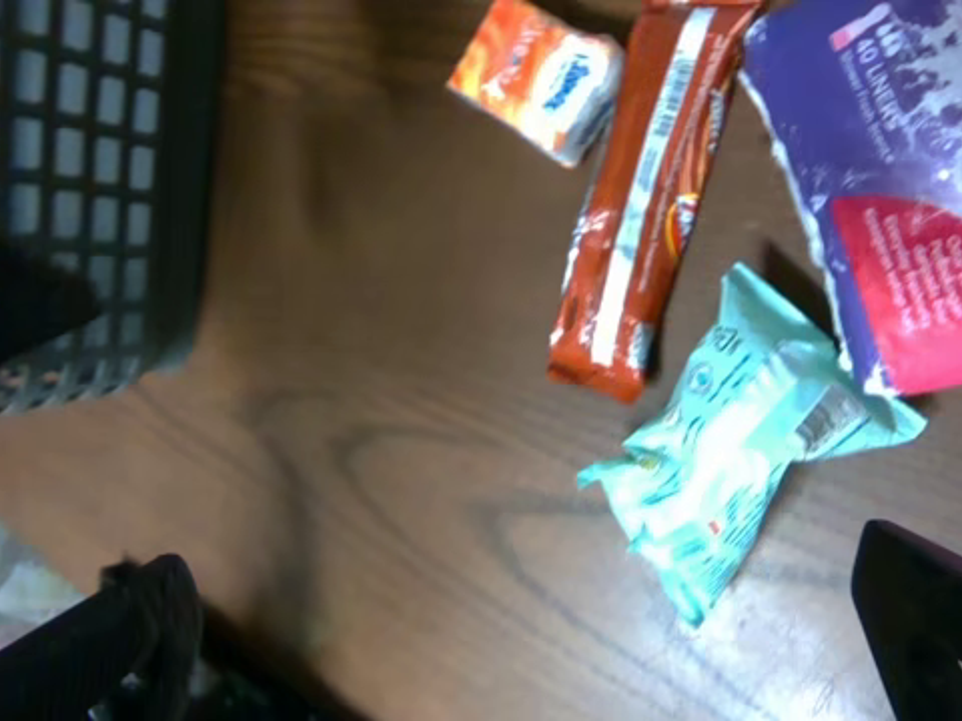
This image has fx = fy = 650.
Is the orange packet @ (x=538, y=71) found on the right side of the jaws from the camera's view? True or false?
True
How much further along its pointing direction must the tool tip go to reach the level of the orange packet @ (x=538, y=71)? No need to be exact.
24 centimetres
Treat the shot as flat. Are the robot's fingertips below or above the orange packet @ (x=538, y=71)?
Below
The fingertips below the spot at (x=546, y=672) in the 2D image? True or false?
False
